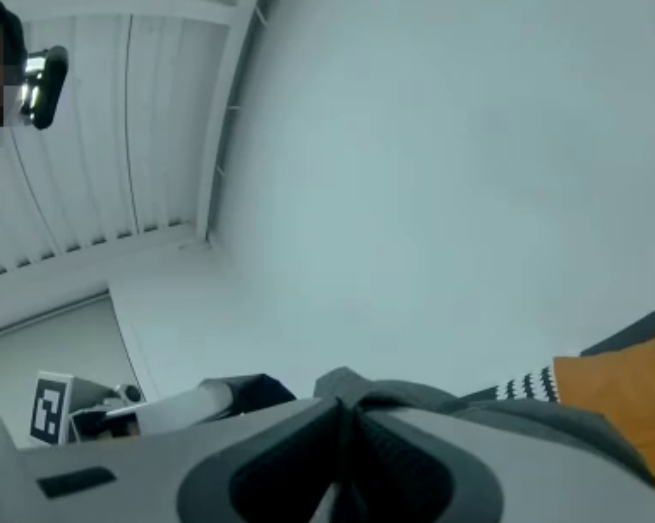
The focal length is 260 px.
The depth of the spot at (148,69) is 116.4 centimeters.
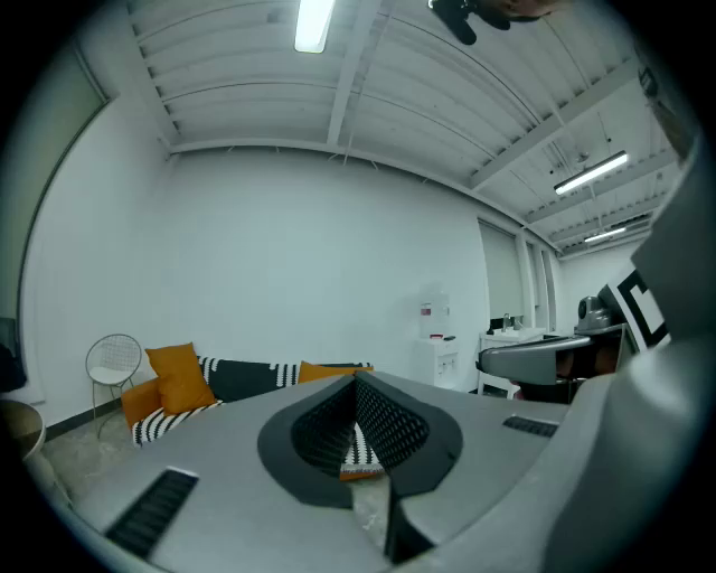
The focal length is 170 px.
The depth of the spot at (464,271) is 187.9 centimeters.
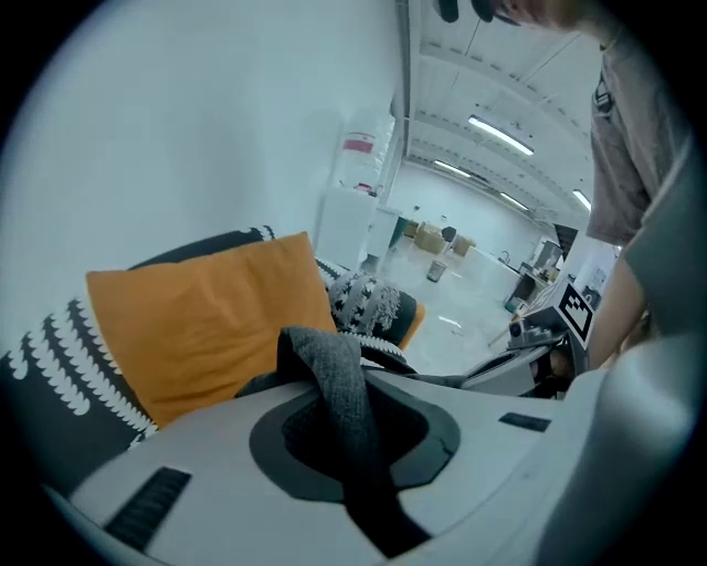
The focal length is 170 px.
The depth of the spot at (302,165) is 63.0 centimeters.
